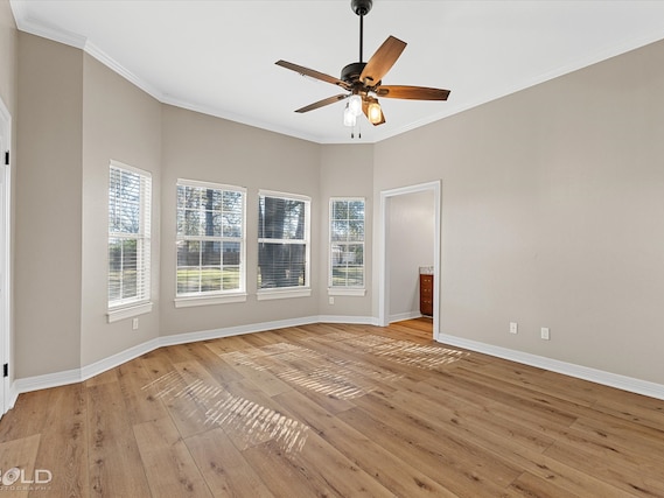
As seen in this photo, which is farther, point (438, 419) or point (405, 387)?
point (405, 387)

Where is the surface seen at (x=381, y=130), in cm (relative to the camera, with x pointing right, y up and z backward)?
(79, 189, -544)

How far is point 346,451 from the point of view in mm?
2158

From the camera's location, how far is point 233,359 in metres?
3.96

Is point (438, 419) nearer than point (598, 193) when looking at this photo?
Yes

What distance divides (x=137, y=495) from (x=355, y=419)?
1407 millimetres

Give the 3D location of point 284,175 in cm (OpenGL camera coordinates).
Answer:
(-75, 117, -552)

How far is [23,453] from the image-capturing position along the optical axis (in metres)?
2.19

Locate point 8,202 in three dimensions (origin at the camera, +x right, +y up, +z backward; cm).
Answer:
(-255, 37, -282)

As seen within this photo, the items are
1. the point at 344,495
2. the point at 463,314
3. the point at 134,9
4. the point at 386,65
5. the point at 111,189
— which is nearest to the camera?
the point at 344,495

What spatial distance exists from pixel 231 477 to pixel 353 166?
15.9 ft

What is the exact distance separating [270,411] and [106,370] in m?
2.01

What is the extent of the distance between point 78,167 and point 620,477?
468 centimetres

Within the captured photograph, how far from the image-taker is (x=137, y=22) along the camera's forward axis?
302 centimetres

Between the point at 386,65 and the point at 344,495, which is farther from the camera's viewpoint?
the point at 386,65

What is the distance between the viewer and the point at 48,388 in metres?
3.14

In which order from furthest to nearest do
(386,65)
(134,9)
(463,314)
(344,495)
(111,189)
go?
(463,314)
(111,189)
(134,9)
(386,65)
(344,495)

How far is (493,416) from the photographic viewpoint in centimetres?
258

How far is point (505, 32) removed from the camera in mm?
2944

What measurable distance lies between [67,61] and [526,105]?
15.3ft

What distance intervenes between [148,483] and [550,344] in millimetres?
3724

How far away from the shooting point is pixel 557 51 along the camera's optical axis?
10.6 ft

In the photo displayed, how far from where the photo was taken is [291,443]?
88.9 inches
